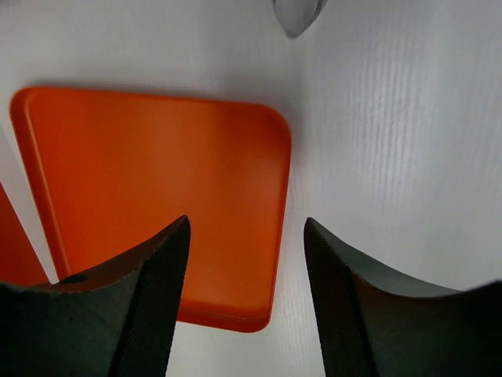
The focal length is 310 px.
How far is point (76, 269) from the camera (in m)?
0.26
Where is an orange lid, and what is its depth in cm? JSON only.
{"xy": [119, 164], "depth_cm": 21.0}
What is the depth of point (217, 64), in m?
0.17
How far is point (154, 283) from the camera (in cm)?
9.3
